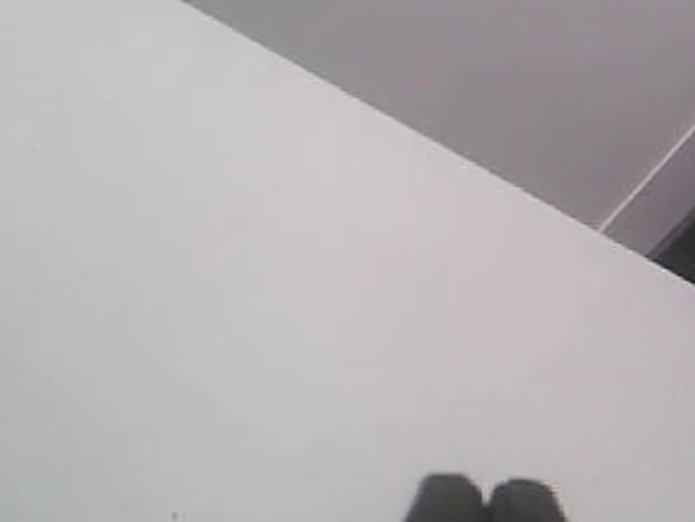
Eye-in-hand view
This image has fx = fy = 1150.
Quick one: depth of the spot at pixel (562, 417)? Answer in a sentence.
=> As far as I can tell, the spot at pixel (562, 417) is 0.460 metres from the camera.
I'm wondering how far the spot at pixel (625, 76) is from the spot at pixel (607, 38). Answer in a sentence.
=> The Euclidean distance from the spot at pixel (607, 38) to the spot at pixel (625, 76) measures 0.041 metres.
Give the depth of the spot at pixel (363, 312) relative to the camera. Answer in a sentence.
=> The distance between the lens and the spot at pixel (363, 312) is 0.453 metres.
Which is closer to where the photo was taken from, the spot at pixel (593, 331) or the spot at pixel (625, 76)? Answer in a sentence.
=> Measured from the camera, the closer of the spot at pixel (593, 331) and the spot at pixel (625, 76) is the spot at pixel (593, 331).
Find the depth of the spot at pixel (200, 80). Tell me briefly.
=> The depth of the spot at pixel (200, 80) is 0.497 metres.
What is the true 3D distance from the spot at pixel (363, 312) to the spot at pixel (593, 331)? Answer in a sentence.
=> In the real scene, the spot at pixel (363, 312) and the spot at pixel (593, 331) are separated by 0.112 metres, point to point.
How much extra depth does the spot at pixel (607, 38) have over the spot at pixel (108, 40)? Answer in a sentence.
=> The camera's distance to the spot at pixel (607, 38) is greater than its distance to the spot at pixel (108, 40) by 0.451 metres.
